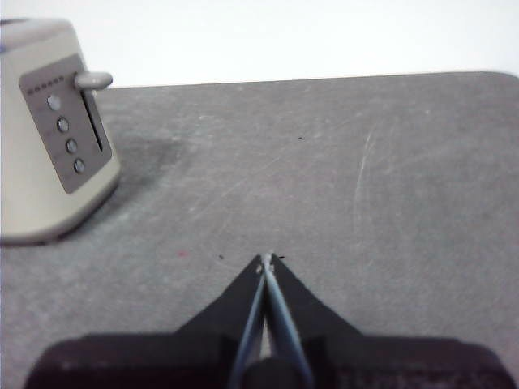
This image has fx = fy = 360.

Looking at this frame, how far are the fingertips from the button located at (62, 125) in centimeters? The button located at (62, 125) is 28.9 centimetres away.
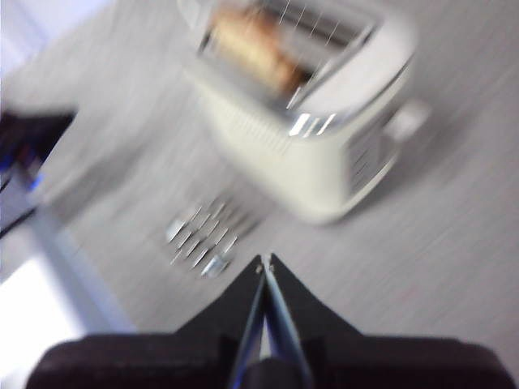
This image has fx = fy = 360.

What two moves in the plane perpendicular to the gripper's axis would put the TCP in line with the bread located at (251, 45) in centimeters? Slide 1.6 centimetres left and 7.8 centimetres up.
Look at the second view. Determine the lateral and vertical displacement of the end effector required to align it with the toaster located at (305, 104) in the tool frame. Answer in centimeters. I'd say 3.6 centimetres right and 2.5 centimetres up.
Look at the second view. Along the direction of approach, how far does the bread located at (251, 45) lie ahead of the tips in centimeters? Roughly 31.8 centimetres.
